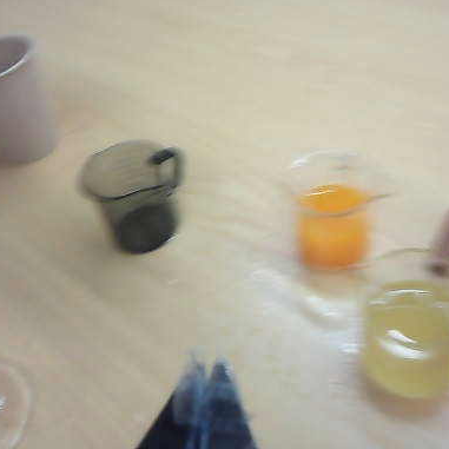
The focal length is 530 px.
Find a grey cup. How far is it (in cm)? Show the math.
Pixel: (133, 196)
Endpoints: (131, 140), (131, 253)
Span in pixels = 253 − 140 = 113 px
Real span ≈ 8.2 cm
Distance = focal length × real span ÷ span in pixels = 530 × 8.2 ÷ 113 = 38.5 cm
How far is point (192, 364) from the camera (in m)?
0.321
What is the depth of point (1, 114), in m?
0.440
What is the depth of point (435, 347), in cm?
27.8
